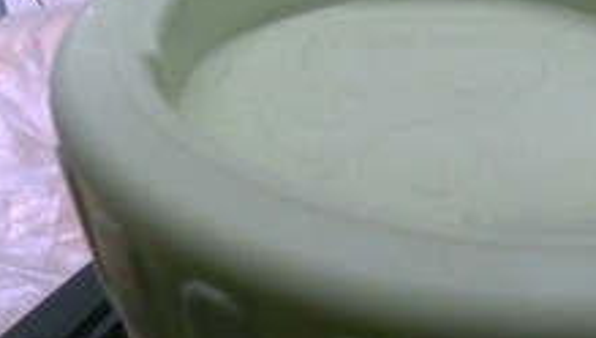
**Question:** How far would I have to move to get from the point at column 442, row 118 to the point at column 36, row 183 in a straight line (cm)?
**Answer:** 22

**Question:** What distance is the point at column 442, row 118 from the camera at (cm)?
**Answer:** 7

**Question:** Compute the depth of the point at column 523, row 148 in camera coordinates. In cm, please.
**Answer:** 7

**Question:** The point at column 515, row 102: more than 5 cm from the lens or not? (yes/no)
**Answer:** yes

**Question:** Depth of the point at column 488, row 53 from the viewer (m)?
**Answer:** 0.08

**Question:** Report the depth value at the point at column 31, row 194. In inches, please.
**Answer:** 10

